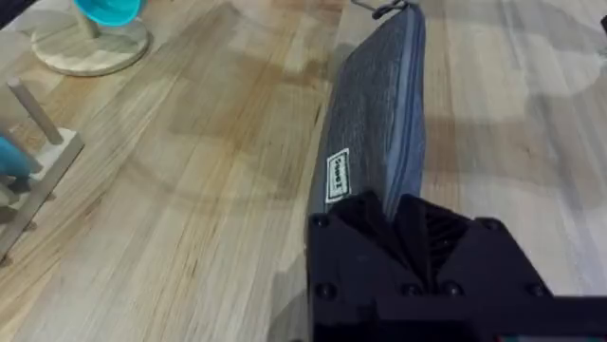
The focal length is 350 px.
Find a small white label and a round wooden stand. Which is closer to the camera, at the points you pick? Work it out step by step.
Small white label: pixel (338, 167), depth ~ 23.4 cm
Round wooden stand: pixel (82, 48), depth ~ 32.1 cm
Compare the depths: 23.4 < 32.1
Closer to the camera: small white label
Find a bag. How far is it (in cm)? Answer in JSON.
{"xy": [367, 86], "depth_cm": 23.7}
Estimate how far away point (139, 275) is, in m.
0.224
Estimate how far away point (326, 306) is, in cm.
9.9
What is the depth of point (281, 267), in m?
0.240
